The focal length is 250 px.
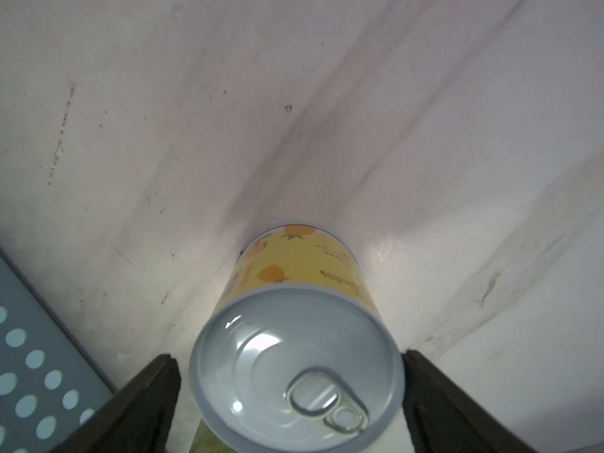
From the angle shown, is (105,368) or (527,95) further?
(105,368)

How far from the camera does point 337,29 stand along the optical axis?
115 millimetres

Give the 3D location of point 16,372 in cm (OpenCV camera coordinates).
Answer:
(-14.9, 7.1, 12.3)

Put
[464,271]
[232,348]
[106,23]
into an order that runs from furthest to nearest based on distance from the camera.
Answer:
[464,271] → [106,23] → [232,348]

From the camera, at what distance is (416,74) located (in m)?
0.121

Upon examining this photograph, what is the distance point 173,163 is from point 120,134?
0.030 meters

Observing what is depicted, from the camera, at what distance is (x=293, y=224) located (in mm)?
139

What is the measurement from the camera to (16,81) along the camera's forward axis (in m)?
0.117

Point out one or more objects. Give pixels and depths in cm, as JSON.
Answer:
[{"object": "yellow-labelled can", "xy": [296, 270], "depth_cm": 8.9}]

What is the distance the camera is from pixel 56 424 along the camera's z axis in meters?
0.131

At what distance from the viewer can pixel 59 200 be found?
0.133m

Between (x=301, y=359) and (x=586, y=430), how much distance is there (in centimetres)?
21.9

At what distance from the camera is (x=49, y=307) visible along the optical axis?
151 millimetres

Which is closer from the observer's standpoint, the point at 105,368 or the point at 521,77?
the point at 521,77

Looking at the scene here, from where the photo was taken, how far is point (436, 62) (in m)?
0.120

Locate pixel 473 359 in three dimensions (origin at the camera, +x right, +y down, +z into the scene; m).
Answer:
(0.104, 0.076, 0.164)

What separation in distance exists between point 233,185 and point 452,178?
11.3 centimetres
